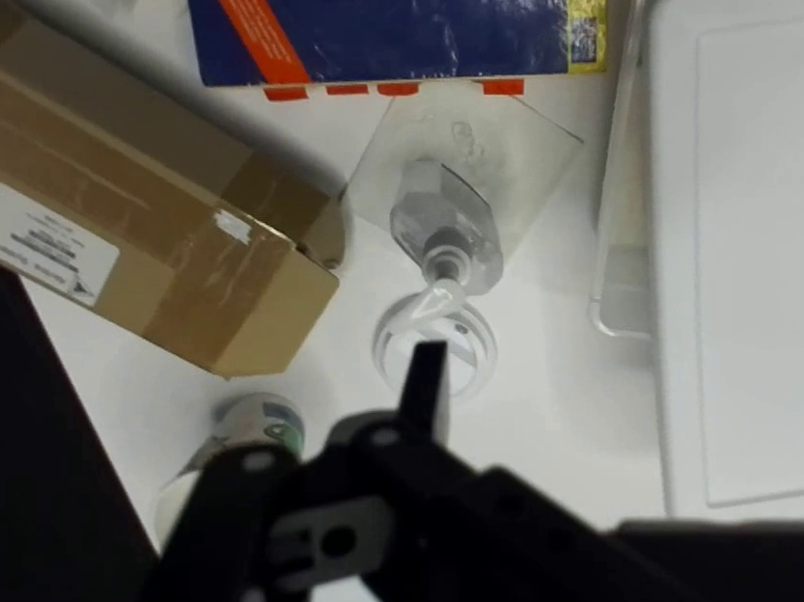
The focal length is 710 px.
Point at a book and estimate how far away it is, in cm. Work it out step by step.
Position in the image: (320, 10)
Edge pixels: (190, 11), (604, 11)
Span in the image = 604 - 190 = 414 px
Real span: about 23.7 cm
Depth = focal length * real span / span in the image = 710 * 23.7 / 414 = 40.6 cm
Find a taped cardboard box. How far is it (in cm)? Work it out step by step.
Position in the image: (50, 164)
Edge pixels: (19, 271), (137, 80)
Span in the image = sqrt((137 - 19)^2 + (271 - 80)^2) = 225 px
Real span: about 14.3 cm
Depth = focal length * real span / span in the image = 710 * 14.3 / 225 = 45.1 cm
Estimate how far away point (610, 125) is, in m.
0.481
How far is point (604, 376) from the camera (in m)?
0.552
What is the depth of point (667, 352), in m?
0.410
